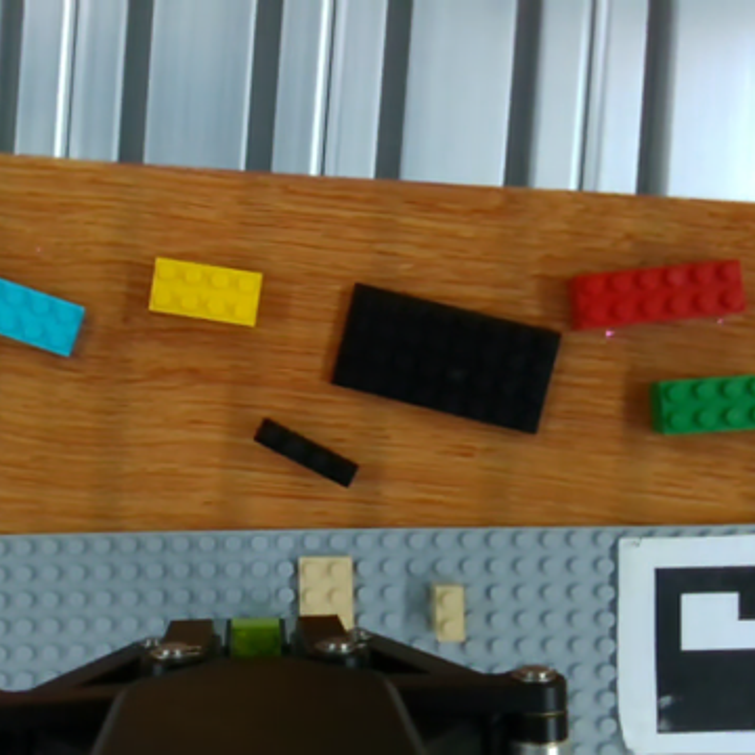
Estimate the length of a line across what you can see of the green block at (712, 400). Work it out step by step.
Real size ≈ 1.5 cm
Edge pixels: (711, 377), (714, 430)
Size in the image = √((714 − 711)² + (430 − 377)²) = 53 px
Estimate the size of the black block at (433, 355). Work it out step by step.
Real size ≈ 6.2 cm
Edge pixels: (345, 333), (548, 384)
Size in the image = √((548 − 345)² + (384 − 333)²) = 209 px
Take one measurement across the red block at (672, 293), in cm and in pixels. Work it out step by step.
Real size ≈ 4.8 cm
Edge pixels: (573, 303), (740, 287)
Size in the image = √((740 − 573)² + (303 − 287)²) = 168 px
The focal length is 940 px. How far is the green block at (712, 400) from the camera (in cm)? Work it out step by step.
Distance from the camera = focal length × real size ÷ size in the image = 940 × 1.5 ÷ 53 = 26.6 cm
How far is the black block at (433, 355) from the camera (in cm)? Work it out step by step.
Distance from the camera = focal length × real size ÷ size in the image = 940 × 6.2 ÷ 209 = 27.9 cm
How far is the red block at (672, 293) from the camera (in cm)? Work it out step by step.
Distance from the camera = focal length × real size ÷ size in the image = 940 × 4.8 ÷ 168 = 26.9 cm
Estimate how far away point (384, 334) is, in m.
0.284
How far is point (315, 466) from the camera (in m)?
0.283
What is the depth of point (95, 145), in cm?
29.4
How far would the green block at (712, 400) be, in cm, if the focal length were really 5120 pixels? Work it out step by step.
Distance from the camera = focal length × real size ÷ size in the image = 5120 × 1.5 ÷ 53 = 144.9 cm
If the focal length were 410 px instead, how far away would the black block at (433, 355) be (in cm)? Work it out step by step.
Distance from the camera = focal length × real size ÷ size in the image = 410 × 6.2 ÷ 209 = 12.2 cm
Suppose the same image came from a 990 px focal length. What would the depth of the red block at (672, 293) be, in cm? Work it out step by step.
Distance from the camera = focal length × real size ÷ size in the image = 990 × 4.8 ÷ 168 = 28.3 cm
